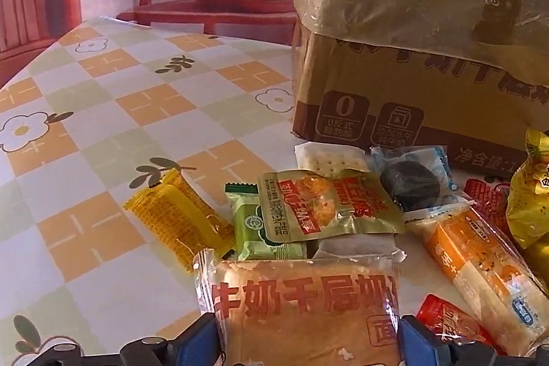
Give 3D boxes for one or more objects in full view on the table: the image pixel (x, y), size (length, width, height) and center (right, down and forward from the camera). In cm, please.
1. yellow snack packet: [171, 209], [6.1, 3.9, 1.8], [-5.6, 2.2, 23.8] cm

